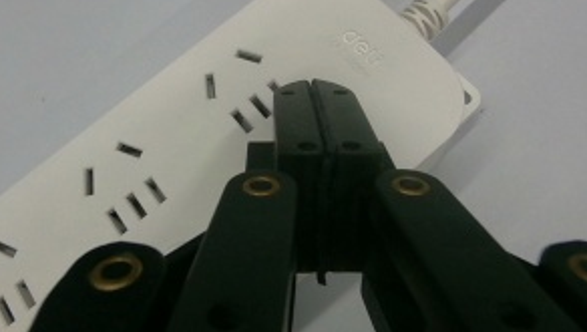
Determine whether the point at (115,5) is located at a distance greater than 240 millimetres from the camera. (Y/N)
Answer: N
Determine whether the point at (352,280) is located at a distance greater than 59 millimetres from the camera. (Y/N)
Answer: Y
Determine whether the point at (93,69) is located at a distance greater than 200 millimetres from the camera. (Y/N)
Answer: N
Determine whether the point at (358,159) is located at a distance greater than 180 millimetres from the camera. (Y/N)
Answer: N
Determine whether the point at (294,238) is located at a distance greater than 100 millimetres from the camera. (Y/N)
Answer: N
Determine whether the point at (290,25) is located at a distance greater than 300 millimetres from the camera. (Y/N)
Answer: N
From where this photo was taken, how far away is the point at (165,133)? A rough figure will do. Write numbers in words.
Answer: one hundred twenty-six millimetres
